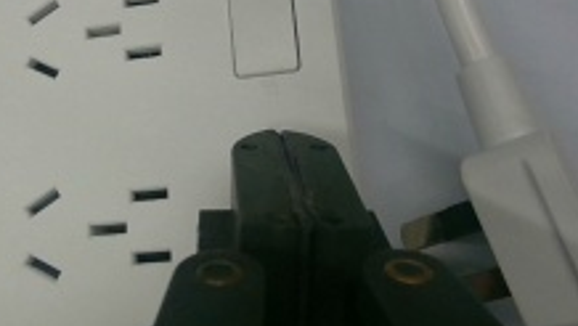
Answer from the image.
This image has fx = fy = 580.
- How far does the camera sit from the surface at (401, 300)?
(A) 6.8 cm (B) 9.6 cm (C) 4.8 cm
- A
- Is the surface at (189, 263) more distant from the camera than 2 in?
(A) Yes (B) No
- A
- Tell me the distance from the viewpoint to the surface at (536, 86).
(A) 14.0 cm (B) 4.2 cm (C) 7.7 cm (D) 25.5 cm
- A
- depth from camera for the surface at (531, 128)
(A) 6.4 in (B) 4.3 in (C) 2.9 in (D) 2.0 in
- B
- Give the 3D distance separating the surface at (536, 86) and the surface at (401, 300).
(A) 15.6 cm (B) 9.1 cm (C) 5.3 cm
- B
